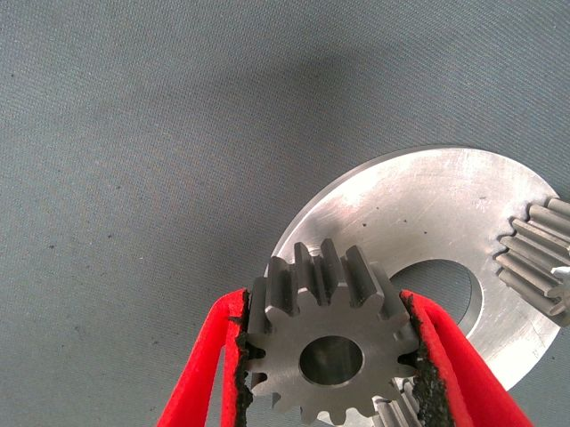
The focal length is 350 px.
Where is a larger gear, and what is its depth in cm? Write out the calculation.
Position in the image: (331, 328)
Opposite edges: (248, 332), (413, 332)
Size in the image = 413 - 248 = 165 px
Physical size ~ 3.8 cm
Depth = focal length * physical size / size in the image = 350 * 3.8 / 165 = 8.1 cm
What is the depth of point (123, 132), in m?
0.114
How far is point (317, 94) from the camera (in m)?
0.119
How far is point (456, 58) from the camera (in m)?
0.122
